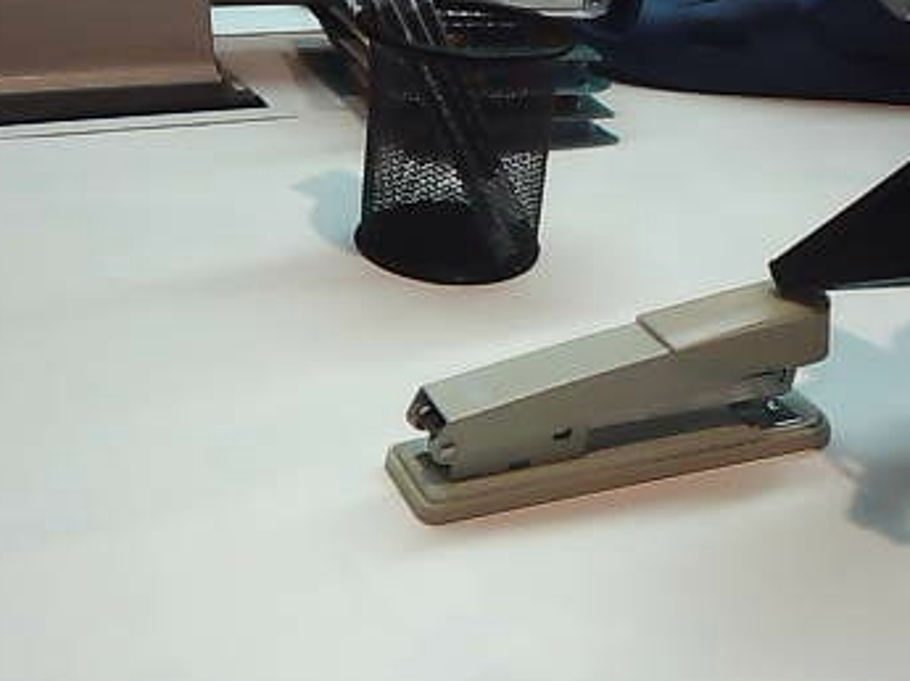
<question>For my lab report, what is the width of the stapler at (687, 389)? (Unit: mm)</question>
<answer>51 mm.</answer>
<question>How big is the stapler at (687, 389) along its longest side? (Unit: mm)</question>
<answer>148 mm.</answer>
